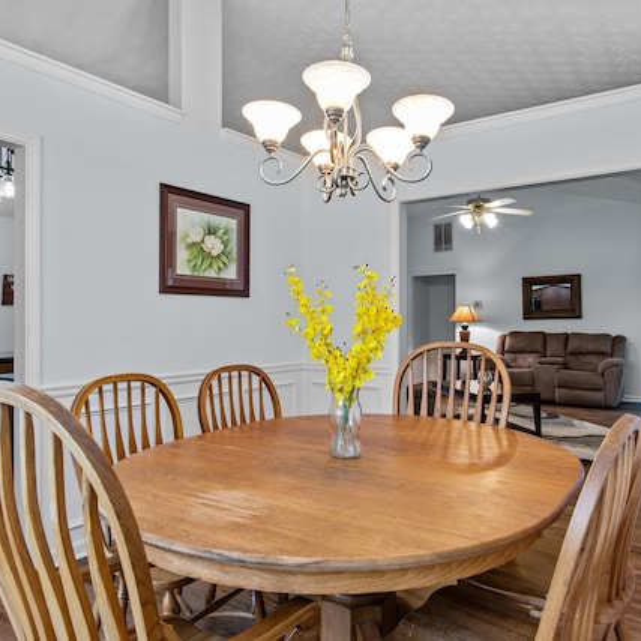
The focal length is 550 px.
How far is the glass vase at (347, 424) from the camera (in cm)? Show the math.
Endpoints: (356, 390), (356, 458)
True size ~ 20.0 cm
Size in pixels = 458 - 390 = 68 px
Distance from the camera = focal length * true size / size in pixels = 550 * 20.0 / 68 = 161.8 cm
